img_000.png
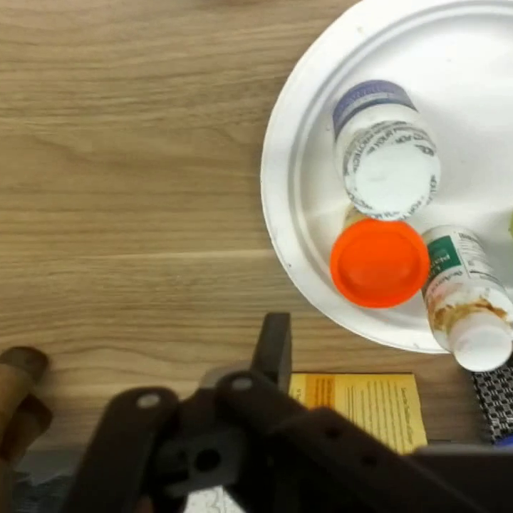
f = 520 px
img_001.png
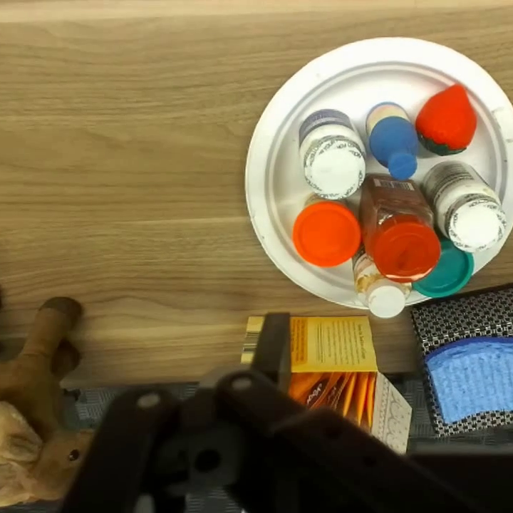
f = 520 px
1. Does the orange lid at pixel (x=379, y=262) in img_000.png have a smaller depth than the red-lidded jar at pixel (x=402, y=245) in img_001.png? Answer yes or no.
yes
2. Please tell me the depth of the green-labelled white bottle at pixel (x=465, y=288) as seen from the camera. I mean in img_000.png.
25.1 centimeters
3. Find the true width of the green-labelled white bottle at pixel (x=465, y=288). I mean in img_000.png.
3.9 centimeters
